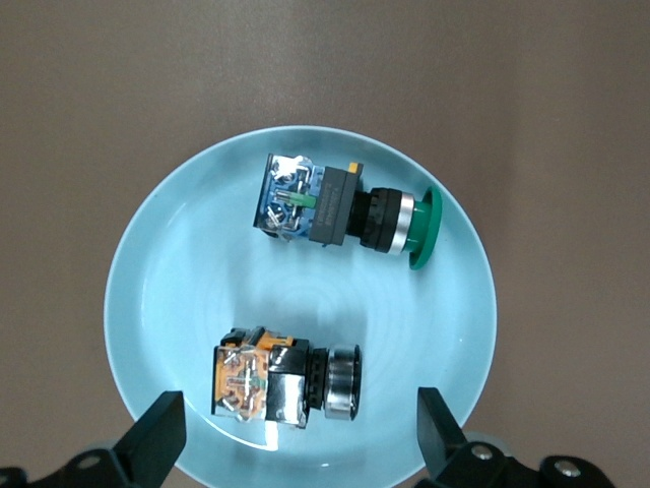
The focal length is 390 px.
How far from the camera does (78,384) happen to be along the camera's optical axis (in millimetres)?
208

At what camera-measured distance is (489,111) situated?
196mm

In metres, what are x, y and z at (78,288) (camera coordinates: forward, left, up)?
(0.203, 0.130, -0.021)

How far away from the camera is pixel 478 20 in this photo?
0.628 ft

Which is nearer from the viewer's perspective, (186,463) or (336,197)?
(336,197)

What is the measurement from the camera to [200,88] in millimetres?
194

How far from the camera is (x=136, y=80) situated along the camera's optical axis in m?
0.193

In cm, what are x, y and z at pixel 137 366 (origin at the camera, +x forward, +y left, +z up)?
(19.5, 9.5, -5.9)

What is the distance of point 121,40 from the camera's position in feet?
0.627

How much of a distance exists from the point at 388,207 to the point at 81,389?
187mm

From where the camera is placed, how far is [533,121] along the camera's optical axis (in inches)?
7.72

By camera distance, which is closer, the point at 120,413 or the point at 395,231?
the point at 395,231

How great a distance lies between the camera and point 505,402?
0.210 meters

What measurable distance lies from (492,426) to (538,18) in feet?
0.690

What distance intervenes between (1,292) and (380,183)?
203mm

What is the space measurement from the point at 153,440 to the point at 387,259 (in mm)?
126

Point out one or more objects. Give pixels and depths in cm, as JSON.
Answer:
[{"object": "light blue plate", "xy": [142, 264], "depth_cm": 19.3}, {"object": "teal cap", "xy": [426, 228], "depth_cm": 17.0}, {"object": "orange switch", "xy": [284, 381], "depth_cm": 17.6}]
